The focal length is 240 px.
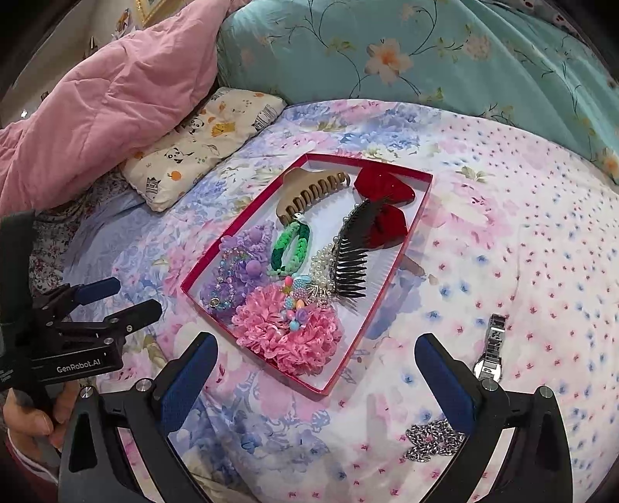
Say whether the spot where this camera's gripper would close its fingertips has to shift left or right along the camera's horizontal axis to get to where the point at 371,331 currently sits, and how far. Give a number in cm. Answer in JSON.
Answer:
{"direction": "right", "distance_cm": 5.2}

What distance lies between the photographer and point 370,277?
239 mm

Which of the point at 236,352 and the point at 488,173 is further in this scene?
the point at 488,173

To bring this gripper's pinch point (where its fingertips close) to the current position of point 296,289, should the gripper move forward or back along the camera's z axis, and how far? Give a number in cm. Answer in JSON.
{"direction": "forward", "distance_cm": 8.6}

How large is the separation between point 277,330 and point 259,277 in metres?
0.072

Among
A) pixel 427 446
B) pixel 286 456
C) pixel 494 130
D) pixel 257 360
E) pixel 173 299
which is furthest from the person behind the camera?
pixel 494 130

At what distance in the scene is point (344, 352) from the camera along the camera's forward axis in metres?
0.199

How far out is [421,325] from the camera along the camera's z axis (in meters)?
0.199

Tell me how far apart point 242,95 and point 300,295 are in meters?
0.616

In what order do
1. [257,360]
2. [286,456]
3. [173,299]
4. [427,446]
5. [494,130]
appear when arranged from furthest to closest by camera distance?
1. [494,130]
2. [173,299]
3. [257,360]
4. [286,456]
5. [427,446]

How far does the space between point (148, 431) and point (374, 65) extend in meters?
0.587

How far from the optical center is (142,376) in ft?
0.706

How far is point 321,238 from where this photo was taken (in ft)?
0.940

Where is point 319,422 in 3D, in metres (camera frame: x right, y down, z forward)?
(0.004, 0.132, 0.169)

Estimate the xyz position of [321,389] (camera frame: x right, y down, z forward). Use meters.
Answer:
(0.006, 0.103, 0.178)

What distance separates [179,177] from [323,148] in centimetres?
30.9

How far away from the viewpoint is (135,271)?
0.341 meters

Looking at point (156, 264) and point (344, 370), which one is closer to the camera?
point (344, 370)

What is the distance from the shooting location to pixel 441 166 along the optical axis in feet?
1.040

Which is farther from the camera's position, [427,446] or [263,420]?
[263,420]

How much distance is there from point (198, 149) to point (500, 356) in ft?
2.180

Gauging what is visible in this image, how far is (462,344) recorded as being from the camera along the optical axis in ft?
0.597

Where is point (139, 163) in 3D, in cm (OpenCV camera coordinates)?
(-40.9, -23.9, 41.0)

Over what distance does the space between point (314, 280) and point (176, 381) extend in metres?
0.180

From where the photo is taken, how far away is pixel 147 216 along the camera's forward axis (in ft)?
1.448

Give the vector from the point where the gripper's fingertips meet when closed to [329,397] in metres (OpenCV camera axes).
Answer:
(0.012, 0.076, 0.052)

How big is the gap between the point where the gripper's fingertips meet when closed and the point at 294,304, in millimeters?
81
